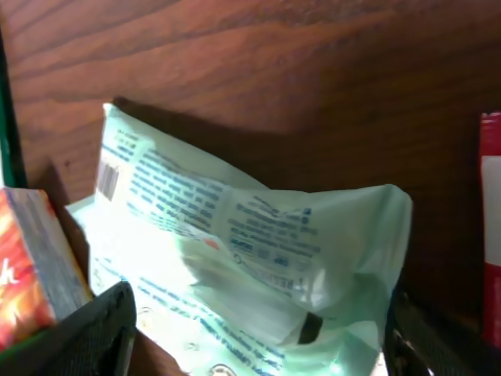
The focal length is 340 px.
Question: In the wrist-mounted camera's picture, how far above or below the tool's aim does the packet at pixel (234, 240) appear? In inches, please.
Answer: Up by 0.5 inches.

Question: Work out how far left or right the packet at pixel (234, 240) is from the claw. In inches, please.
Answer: Left by 0.2 inches.

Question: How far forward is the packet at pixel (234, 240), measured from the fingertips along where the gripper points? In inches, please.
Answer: 0.6 inches.

